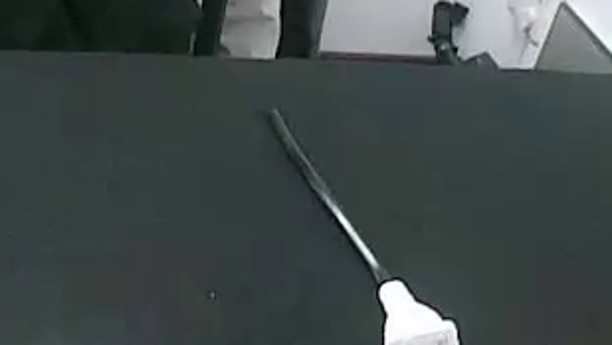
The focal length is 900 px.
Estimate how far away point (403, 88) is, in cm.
42.5
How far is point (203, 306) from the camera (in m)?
0.311
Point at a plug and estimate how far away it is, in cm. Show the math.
Position in the image: (420, 342)
Edges: (384, 331), (455, 325)
Size in pixels = √((455 − 384)² + (331 − 325)²) = 71 px
True size ≈ 2.3 cm
Distance = focal length × true size / size in pixels = 900 × 2.3 / 71 = 29.2 cm
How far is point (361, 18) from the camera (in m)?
1.231
